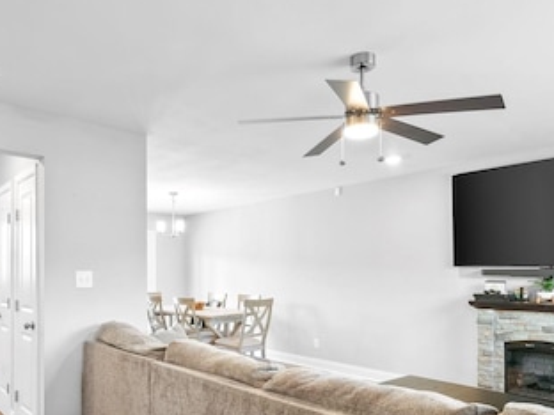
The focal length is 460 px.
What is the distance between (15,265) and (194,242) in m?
5.15

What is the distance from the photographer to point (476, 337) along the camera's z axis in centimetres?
476

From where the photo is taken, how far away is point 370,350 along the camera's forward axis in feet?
18.5

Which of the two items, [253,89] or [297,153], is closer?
[253,89]

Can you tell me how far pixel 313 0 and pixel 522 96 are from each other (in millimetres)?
1907

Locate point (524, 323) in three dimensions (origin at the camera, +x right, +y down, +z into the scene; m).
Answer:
(2.27, 1.12, 4.40)

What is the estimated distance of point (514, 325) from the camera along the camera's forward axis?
4452mm

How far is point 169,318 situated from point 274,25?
214 inches

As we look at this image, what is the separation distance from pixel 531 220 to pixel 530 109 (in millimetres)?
1466

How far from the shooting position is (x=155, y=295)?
21.8 feet

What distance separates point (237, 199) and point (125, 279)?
381 cm

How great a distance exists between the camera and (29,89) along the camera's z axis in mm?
2775

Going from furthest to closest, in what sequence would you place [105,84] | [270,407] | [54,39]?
1. [105,84]
2. [54,39]
3. [270,407]

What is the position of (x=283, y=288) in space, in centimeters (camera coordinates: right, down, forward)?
(6, 126, 682)

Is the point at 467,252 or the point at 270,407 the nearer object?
the point at 270,407

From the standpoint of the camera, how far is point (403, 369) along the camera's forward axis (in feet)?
17.5

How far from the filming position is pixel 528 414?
1222mm

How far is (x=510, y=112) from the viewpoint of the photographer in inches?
142

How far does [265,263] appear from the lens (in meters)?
7.14

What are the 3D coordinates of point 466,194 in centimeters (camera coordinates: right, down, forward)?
(192, -9, 504)

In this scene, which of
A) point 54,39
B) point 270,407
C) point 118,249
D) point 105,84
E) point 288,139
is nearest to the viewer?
point 270,407

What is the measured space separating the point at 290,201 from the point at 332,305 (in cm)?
171

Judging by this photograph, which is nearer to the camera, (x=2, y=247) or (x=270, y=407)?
(x=270, y=407)
